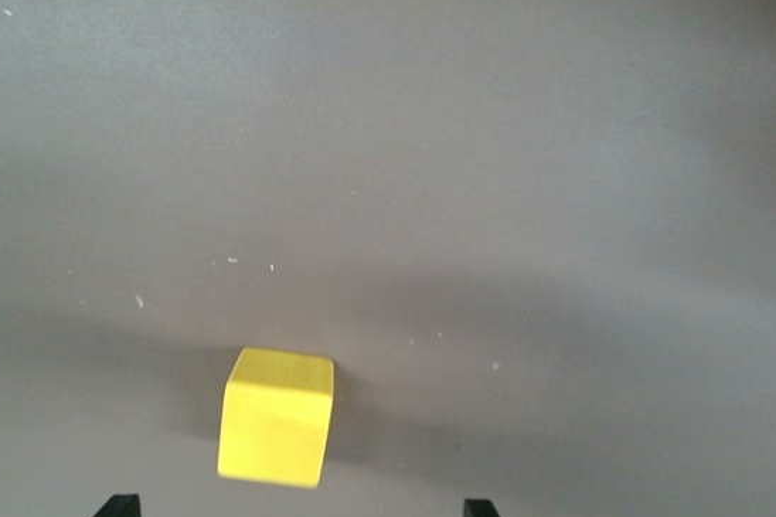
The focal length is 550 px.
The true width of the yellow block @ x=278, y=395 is 49 mm.
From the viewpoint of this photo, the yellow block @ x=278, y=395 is 249 mm away.
